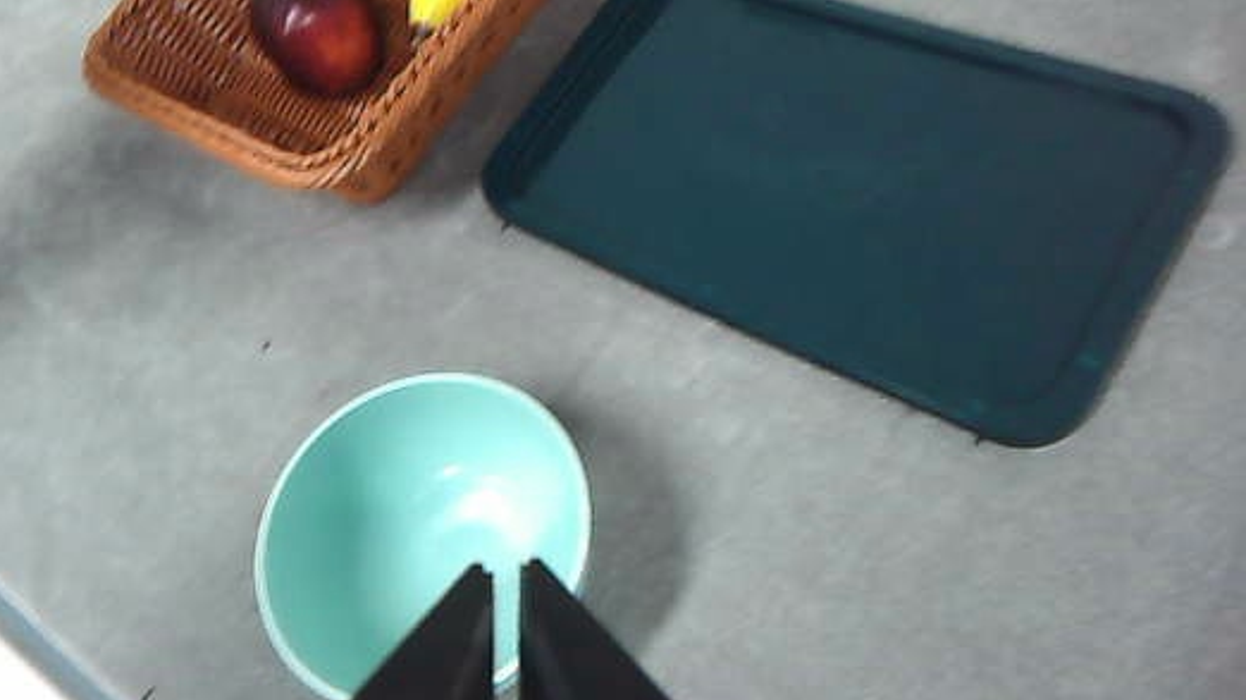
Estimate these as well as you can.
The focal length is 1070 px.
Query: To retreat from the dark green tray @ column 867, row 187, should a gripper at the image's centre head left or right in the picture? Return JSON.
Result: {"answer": "left"}
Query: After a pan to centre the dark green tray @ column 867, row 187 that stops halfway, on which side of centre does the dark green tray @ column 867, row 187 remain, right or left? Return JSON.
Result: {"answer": "right"}
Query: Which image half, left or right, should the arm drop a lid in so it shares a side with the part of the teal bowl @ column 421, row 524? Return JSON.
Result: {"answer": "left"}
